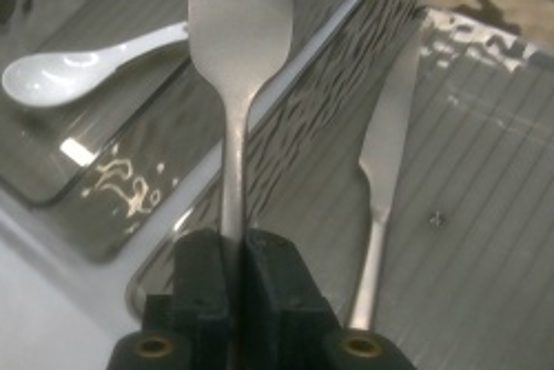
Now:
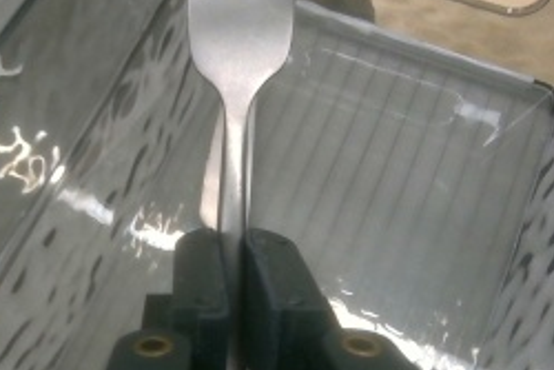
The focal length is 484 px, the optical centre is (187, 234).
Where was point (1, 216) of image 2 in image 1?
[200, 138]
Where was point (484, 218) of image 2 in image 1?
out of view
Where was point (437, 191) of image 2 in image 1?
out of view
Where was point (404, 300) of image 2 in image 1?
[524, 253]
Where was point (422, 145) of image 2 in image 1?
[552, 136]
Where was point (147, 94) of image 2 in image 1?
[343, 53]
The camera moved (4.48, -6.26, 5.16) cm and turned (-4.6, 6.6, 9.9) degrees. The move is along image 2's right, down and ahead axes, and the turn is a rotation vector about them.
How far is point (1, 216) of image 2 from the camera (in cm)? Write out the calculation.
Same point in image 1: (200, 138)
Lens distortion: small
Corrected for the turn = (200, 138) rotated by (4.6, -6.6, -9.9) degrees = (124, 100)
Shift in x = 124 - 1 = 123 px
Pixels from centre = 124 - 187 = -63 px
Depth = (focal length × move right - pixels from centre × move ahead) / shift = (484 × 4.48 - (-63) × 5.16) / 123 = (2168.32 - (-325.08)) / 123 = 2493.4 / 123 = 20.3 cm
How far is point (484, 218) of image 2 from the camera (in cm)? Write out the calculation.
Same point in image 1: out of view, so can't triangulate
Depth by eye ≈ 20.2 cm
